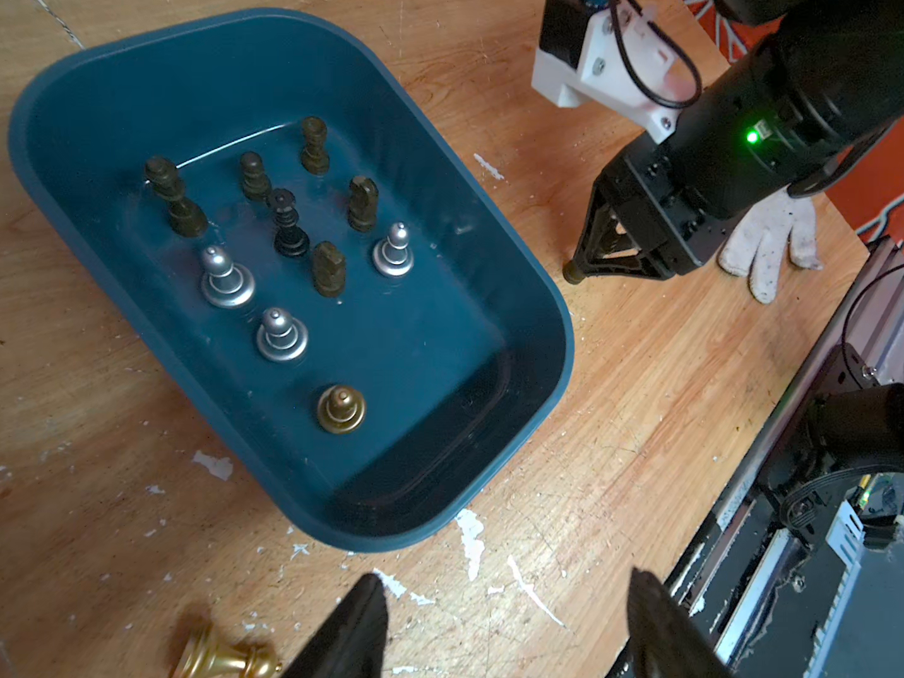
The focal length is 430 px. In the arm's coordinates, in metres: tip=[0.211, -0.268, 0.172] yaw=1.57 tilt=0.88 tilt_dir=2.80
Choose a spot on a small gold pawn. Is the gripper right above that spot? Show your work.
Small gold pawn: pixel (206, 659)
Where the gripper would land: (396, 546)
Gap right in the image ≈ -0.077 m
Gap up in the image ≈ -0.037 m
Image right, in the arm's axes = (cos(yaw), sin(yaw)) = (cos(1.57), sin(1.57)) = (0.001, 1.000)
Image up, in the arm's axes = (-sin(yaw), cos(yaw)) = (-1.000, 0.001)
Move = gap right × image right + gap up × image up = -0.077 × (0.001, 1.000) + (-0.037) × (-1.000, 0.001) = (0.037, -0.077) m
New position = tip + move = (0.211, -0.268) + (0.037, -0.077) = (0.248, -0.345) m
Distance to move = √(0.037² + (-0.077)²) = 0.085 m
Lined up (within 0.02 m)? 0.085 ≥ 0.02, so no
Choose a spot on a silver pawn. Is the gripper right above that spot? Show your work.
Silver pawn: pixel (227, 283)
Where the gripper would land: (396, 546)
Gap right in the image ≈ -0.099 m
Gap up in the image ≈ 0.122 m
Image right, in the arm's axes = (cos(yaw), sin(yaw)) = (cos(1.57), sin(1.57)) = (0.001, 1.000)
Image up, in the arm's axes = (-sin(yaw), cos(yaw)) = (-1.000, 0.001)
Move = gap right × image right + gap up × image up = -0.099 × (0.001, 1.000) + 0.122 × (-1.000, 0.001) = (-0.122, -0.099) m
New position = tip + move = (0.211, -0.268) + (-0.122, -0.099) = (0.089, -0.367) m
Distance to move = √((-0.122)² + (-0.099)²) = 0.157 m
Lined up (within 0.02 m)? 0.157 ≥ 0.02, so no
